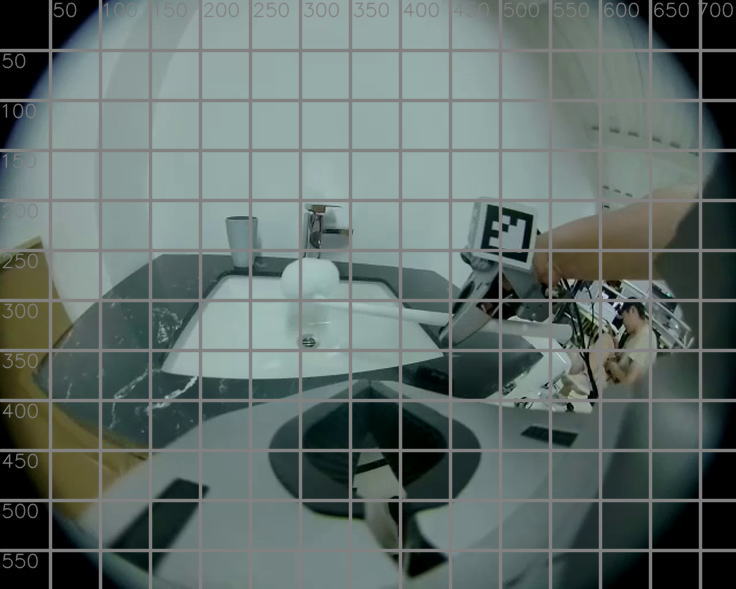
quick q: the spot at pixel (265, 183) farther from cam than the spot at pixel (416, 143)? No
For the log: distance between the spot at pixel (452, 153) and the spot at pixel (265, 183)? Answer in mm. 698 mm
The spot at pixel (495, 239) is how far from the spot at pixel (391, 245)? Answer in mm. 557 mm
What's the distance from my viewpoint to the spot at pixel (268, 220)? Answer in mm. 486 mm
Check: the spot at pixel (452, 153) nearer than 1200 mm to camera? Yes
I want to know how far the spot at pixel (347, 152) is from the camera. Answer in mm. 458 mm
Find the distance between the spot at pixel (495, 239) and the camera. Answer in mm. 140 mm
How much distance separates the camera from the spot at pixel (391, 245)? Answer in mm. 677 mm
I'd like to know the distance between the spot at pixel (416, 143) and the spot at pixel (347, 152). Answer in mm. 258 mm
